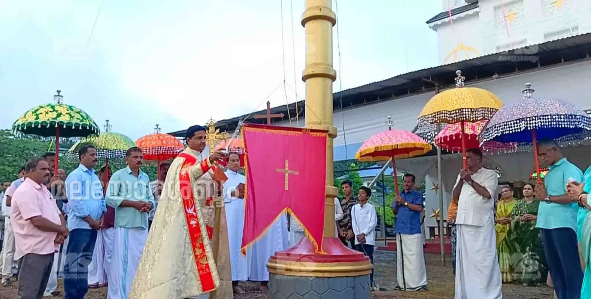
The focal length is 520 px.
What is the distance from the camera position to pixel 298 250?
4090mm

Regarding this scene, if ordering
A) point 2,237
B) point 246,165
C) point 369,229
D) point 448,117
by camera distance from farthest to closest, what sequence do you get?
point 2,237 > point 369,229 > point 448,117 > point 246,165

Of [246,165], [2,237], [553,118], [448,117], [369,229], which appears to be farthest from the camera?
[2,237]

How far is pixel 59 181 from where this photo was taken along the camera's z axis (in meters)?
6.14

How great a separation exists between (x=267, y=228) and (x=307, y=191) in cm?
44

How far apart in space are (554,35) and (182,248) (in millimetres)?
14006

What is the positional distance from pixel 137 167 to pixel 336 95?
700 centimetres

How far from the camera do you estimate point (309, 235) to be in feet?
13.2

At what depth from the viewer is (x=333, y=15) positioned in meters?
4.50

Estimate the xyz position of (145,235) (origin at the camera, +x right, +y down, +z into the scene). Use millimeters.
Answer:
(-1601, 911, 5500)

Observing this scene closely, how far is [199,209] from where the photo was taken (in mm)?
4359

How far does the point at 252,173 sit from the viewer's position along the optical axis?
3.96 m

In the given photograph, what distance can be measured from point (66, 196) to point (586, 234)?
5.10 metres

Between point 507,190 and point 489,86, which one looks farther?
point 489,86

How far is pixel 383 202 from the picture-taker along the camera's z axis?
14422 mm

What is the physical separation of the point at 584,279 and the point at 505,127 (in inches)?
68.3

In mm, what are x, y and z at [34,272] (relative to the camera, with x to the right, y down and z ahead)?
(-2086, 984, 4117)

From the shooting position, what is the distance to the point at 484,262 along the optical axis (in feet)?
17.4

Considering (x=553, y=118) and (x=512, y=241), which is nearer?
(x=553, y=118)

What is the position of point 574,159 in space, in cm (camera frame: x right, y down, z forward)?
(578, 21, 1068)

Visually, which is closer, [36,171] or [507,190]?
[36,171]

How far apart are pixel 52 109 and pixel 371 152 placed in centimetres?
410

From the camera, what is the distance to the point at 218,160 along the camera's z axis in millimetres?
4191
